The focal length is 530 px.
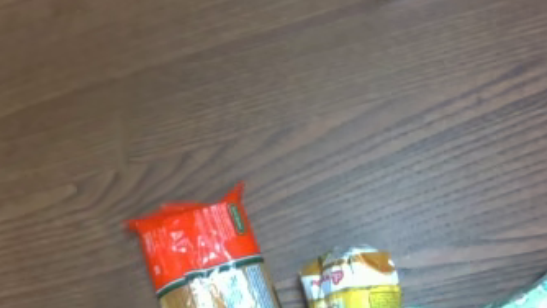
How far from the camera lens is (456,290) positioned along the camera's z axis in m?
0.386

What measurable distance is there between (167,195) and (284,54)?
15.4cm

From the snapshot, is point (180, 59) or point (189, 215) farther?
point (180, 59)

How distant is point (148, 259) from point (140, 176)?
0.271 ft

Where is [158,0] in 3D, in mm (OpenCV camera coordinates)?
(-108, -142, 496)

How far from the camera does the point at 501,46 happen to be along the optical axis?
0.452m

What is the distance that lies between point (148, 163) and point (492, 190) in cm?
26.2

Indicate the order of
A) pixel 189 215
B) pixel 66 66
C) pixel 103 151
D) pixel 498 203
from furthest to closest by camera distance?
pixel 66 66
pixel 103 151
pixel 498 203
pixel 189 215

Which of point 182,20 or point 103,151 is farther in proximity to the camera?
point 182,20

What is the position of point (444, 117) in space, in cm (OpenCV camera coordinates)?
(12.7, -2.7, 43.3)

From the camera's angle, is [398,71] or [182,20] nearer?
[398,71]

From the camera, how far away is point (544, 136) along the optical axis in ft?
1.387

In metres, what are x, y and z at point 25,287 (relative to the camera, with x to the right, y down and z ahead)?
(-0.203, 0.109, 0.404)

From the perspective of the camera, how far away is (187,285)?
35.8cm

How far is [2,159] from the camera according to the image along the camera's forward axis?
449 millimetres

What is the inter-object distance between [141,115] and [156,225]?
0.116 metres

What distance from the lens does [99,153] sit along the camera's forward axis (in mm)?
444

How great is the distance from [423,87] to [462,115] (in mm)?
36

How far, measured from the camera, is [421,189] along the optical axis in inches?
16.29

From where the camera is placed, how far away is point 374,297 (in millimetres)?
333

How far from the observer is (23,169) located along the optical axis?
443 millimetres

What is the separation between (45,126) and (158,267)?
0.185m

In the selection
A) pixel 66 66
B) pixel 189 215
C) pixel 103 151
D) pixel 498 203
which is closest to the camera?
pixel 189 215
